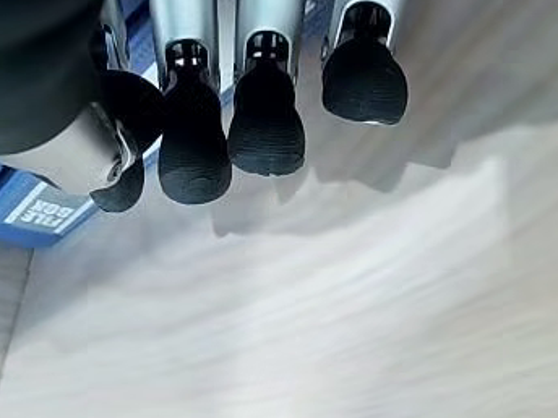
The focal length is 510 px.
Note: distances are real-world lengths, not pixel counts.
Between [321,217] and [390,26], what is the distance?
0.062 m

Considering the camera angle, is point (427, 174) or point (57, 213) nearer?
point (427, 174)

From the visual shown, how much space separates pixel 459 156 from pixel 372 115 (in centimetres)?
3.3

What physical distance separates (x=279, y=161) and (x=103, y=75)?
0.044m

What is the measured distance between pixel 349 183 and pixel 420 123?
26 mm

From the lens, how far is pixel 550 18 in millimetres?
128

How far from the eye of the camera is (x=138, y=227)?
9.02 inches

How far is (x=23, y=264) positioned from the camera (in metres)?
0.285

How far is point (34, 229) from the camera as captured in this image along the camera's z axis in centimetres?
26.6

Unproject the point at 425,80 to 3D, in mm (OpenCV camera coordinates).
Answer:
(39, -35, 147)

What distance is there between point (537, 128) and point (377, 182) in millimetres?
40

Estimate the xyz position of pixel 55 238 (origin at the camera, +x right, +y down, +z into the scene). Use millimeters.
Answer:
(-125, 18, 274)

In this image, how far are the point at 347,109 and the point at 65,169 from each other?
0.209 feet

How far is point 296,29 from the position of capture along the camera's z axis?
12.4cm

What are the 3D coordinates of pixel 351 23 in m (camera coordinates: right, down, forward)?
(0.017, -0.043, 0.121)

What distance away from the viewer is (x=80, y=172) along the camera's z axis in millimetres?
92

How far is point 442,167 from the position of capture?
0.465 ft

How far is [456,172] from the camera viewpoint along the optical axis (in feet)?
0.458

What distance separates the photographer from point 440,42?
0.144 m
